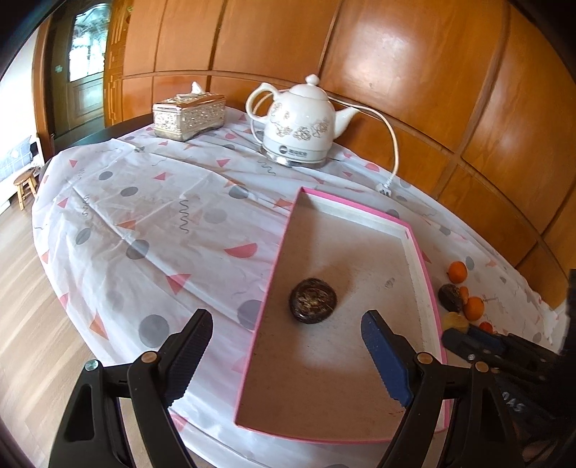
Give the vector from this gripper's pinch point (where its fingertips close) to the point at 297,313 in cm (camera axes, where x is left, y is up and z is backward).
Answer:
(-1.0, -1.9, -5.5)

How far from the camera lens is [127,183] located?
292 millimetres

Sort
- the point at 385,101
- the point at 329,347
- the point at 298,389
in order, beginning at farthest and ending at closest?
the point at 385,101, the point at 329,347, the point at 298,389

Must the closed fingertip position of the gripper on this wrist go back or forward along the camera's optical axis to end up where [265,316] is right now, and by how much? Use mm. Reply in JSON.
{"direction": "forward", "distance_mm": 62}

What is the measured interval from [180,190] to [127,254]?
0.14m

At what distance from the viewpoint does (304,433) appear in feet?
0.41

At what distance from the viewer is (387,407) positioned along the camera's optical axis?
14.8cm

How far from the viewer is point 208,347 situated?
0.16 metres

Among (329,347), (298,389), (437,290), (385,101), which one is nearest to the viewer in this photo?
(298,389)

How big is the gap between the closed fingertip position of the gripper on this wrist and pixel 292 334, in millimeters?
67

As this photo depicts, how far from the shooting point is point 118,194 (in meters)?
0.27

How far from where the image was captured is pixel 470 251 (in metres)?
0.36

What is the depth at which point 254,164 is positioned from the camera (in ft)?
1.25

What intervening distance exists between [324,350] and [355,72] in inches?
22.07

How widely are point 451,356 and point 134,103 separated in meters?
1.43

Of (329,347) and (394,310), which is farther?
(394,310)

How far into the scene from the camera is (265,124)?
0.41 meters

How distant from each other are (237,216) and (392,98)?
444 mm

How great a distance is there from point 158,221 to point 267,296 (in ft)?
0.59

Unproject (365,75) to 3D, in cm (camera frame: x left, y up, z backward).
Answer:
(-18.6, 41.0, -36.9)

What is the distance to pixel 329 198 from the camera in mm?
316

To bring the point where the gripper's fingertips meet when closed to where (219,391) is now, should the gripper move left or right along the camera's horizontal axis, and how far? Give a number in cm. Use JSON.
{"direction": "left", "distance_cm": 5.2}

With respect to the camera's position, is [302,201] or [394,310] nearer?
[394,310]

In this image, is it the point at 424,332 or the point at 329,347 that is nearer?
the point at 329,347

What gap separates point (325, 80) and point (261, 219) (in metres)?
0.42

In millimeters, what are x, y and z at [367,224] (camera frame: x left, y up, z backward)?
(-127, 41, -327)

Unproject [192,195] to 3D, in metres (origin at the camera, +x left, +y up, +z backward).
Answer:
(0.137, 0.082, -0.297)
